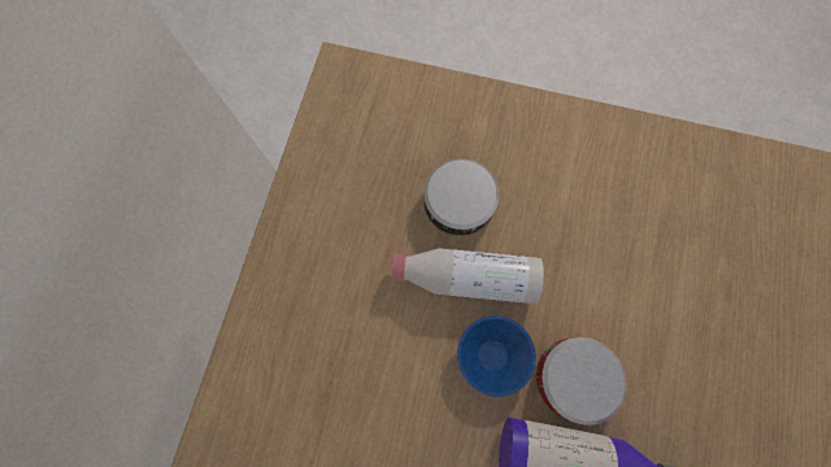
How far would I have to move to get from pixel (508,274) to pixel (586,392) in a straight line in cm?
14
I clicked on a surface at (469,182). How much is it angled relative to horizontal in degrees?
0
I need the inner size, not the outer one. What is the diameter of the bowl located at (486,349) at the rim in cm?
7
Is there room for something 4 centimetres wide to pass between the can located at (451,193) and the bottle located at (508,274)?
no
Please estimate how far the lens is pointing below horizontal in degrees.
75
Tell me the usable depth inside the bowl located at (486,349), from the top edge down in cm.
2
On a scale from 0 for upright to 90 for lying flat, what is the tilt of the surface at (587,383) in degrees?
90
